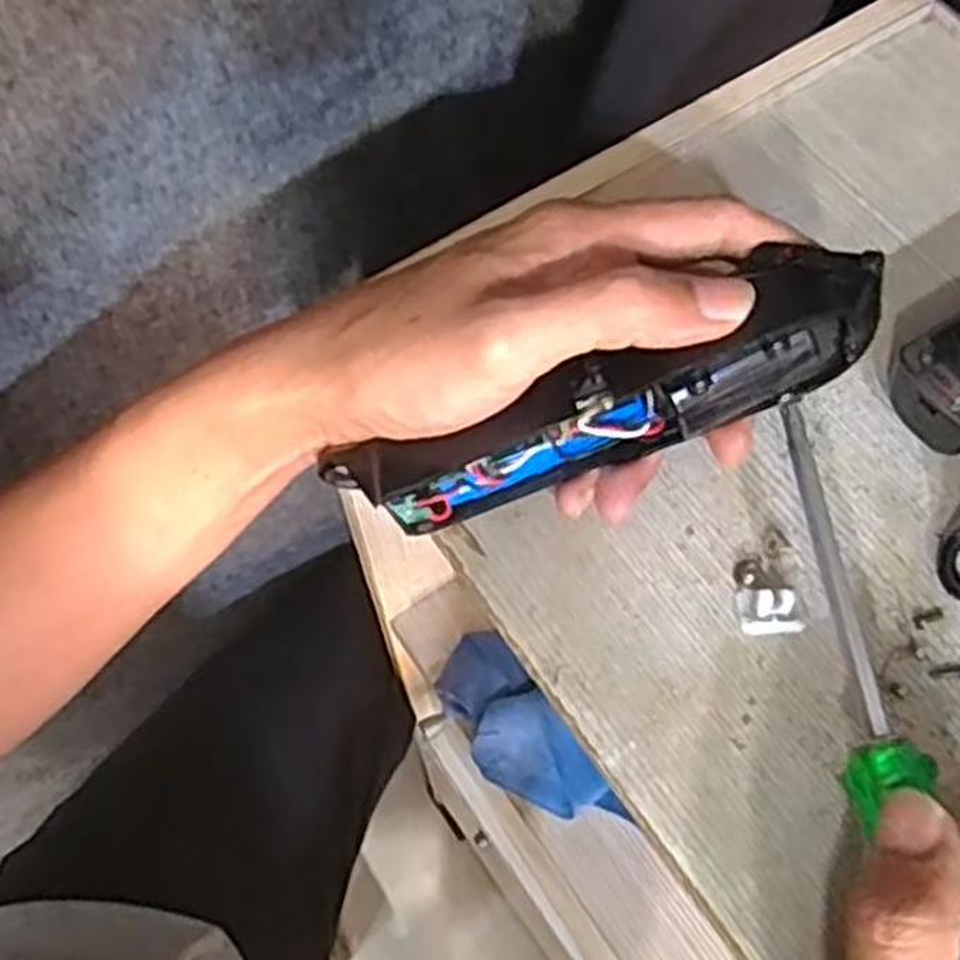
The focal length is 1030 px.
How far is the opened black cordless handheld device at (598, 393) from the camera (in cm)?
30.4
